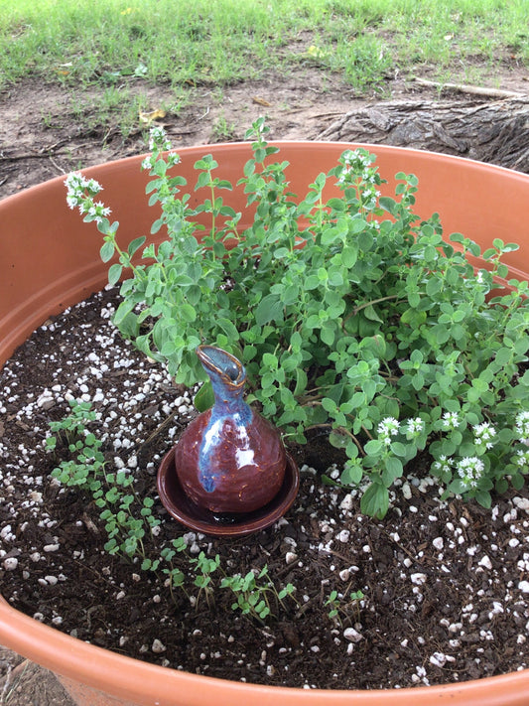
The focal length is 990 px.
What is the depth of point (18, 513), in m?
0.850
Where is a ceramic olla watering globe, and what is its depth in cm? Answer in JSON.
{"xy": [227, 461], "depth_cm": 81.1}
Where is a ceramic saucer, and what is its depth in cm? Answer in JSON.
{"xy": [222, 521], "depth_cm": 85.4}
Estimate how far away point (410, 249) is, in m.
0.877
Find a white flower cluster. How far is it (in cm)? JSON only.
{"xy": [360, 175], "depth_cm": 85.7}
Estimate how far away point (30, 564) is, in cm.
81.0
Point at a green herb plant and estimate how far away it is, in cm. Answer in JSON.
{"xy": [255, 593], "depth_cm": 77.7}
